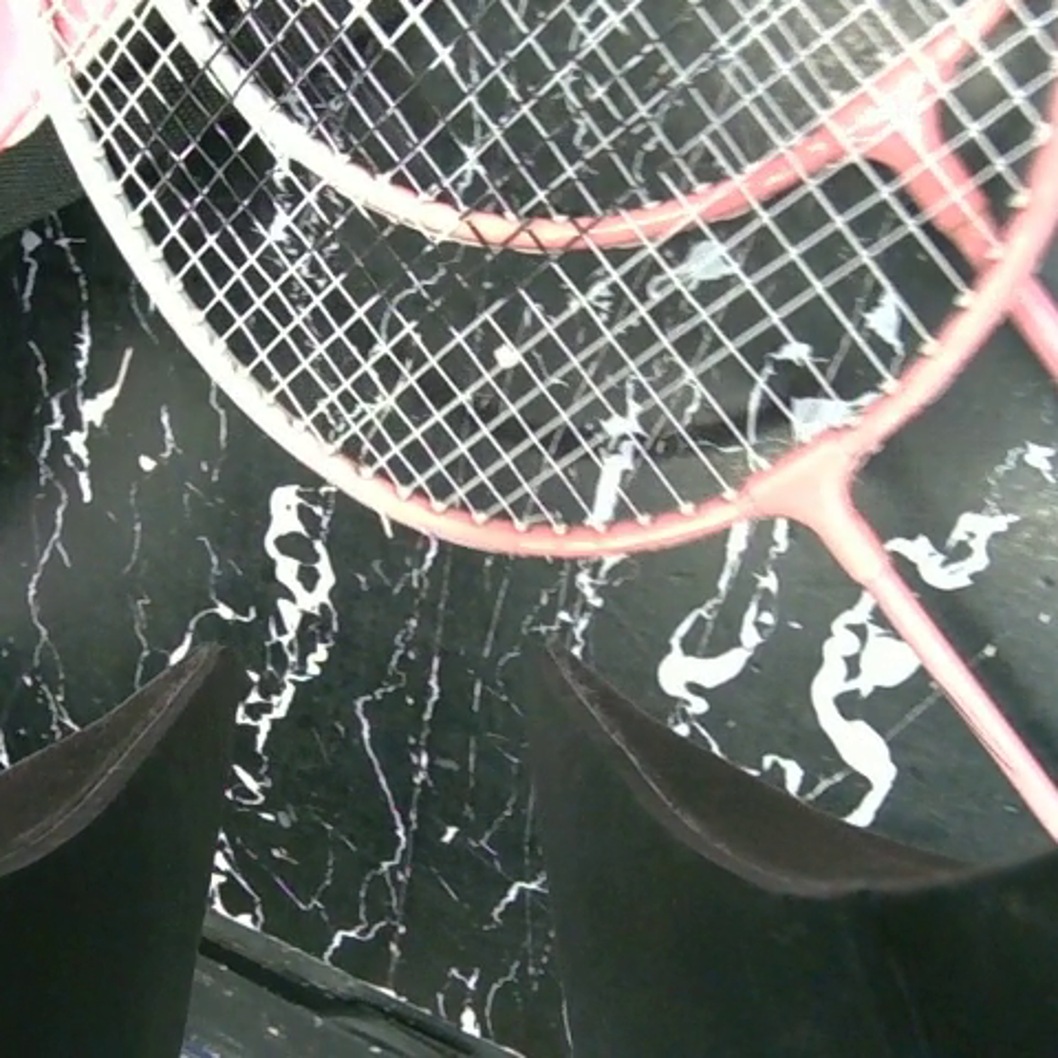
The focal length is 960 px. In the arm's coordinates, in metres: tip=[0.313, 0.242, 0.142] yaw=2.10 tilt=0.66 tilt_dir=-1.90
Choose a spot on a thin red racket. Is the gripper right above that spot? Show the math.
Thin red racket: at (541, 419)
Where the gripper would land: (599, 458)
Offset right in the picture ≈ -0.017 m
Offset up in the picture ≈ 0.009 m
Picture right, in the arm's axes = (cos(yaw), sin(yaw)) = (cos(2.10), sin(2.10)) = (-0.505, 0.863)
Picture up, in the arm's axes = (-sin(yaw), cos(yaw)) = (-0.863, -0.505)
Move = offset right × picture right + offset up × picture up = -0.017 × (-0.505, 0.863) + 0.009 × (-0.863, -0.505) = (0.001, -0.019) m
Target = tip + move = (0.313, 0.242) + (0.001, -0.019) = (0.314, 0.223) m
Length of the move = √(0.001² + (-0.019)²) = 0.019 m
Lined up (within 0.02 m)? 0.019 < 0.02, so yes
